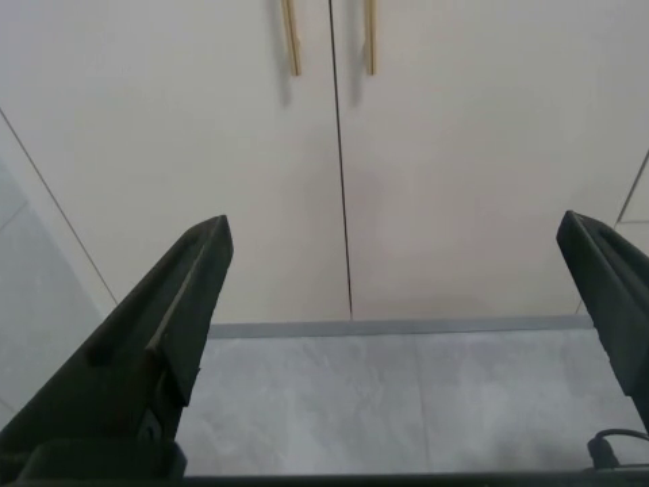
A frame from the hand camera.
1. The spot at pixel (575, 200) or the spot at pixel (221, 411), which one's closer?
the spot at pixel (575, 200)
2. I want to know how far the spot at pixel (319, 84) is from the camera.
0.459 m
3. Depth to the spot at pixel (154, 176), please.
0.554 m
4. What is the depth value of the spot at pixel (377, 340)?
0.748 m
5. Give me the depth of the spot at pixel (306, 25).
0.423 m
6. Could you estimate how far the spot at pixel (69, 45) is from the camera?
0.461 m
